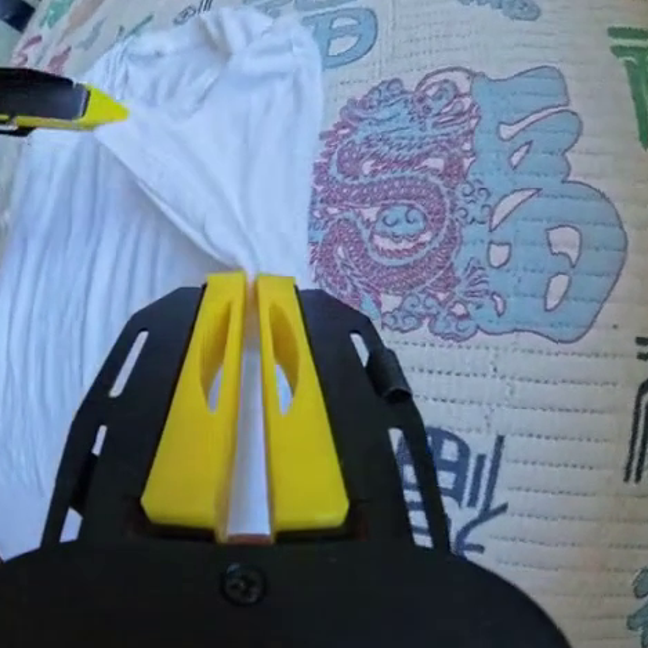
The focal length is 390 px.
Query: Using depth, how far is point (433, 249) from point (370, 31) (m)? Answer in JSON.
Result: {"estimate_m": 0.193}
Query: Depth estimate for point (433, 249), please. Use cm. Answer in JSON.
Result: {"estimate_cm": 22.5}
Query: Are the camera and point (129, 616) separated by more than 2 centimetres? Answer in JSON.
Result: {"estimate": true}
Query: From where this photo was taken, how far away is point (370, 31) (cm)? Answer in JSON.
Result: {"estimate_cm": 26.0}
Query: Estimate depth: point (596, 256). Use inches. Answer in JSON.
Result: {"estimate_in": 7.7}
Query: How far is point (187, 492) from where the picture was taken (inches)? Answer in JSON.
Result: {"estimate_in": 2.4}
